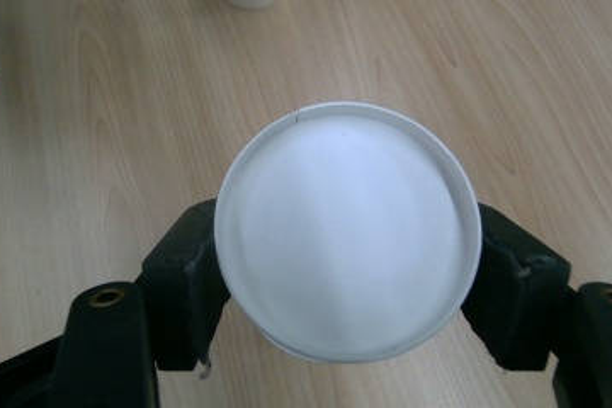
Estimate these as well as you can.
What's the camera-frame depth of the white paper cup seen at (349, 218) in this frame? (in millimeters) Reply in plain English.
From the lens, the white paper cup seen at (349, 218) is about 76 millimeters away.
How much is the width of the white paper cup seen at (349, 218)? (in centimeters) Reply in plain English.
The physical width of the white paper cup seen at (349, 218) comes out to 5.3 centimeters.
